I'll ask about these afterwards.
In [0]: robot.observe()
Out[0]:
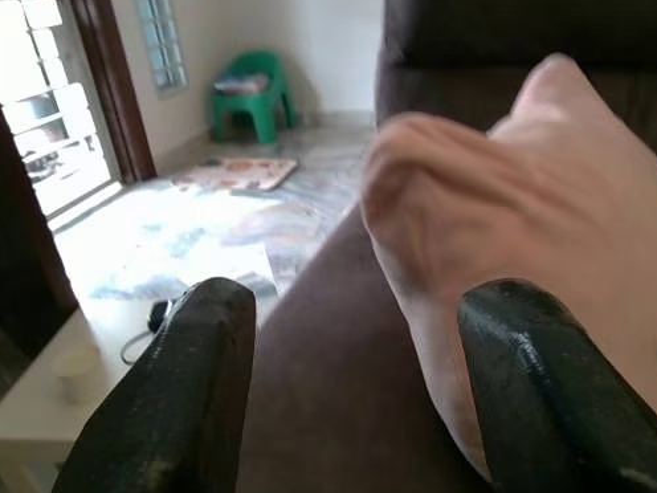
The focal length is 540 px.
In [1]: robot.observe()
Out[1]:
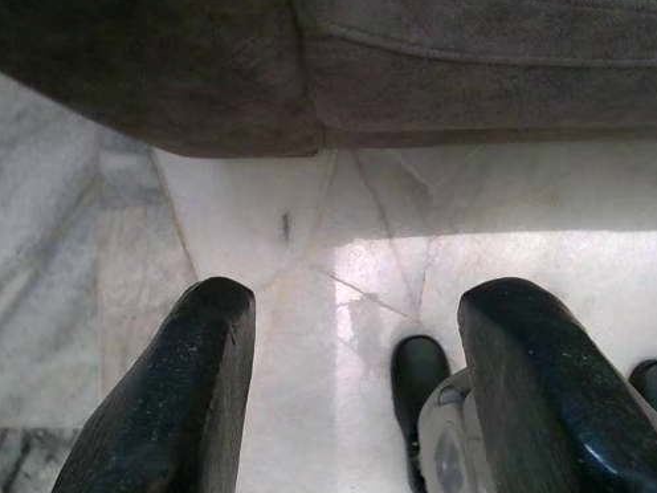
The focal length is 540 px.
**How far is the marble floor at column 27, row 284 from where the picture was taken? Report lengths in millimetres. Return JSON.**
{"estimate_mm": 689}

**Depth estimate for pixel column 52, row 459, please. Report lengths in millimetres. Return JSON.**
{"estimate_mm": 663}

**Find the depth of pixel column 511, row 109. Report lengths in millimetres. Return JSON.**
{"estimate_mm": 350}

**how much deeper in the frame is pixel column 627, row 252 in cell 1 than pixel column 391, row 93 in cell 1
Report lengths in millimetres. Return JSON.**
{"estimate_mm": 307}

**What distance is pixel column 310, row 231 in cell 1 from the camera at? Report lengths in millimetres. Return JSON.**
{"estimate_mm": 663}

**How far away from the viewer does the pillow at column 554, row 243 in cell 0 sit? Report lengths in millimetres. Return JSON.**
{"estimate_mm": 367}

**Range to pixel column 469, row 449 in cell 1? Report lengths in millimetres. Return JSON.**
{"estimate_mm": 291}

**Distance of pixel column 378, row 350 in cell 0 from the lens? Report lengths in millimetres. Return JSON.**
{"estimate_mm": 471}

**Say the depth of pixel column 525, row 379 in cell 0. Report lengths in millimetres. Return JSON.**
{"estimate_mm": 72}

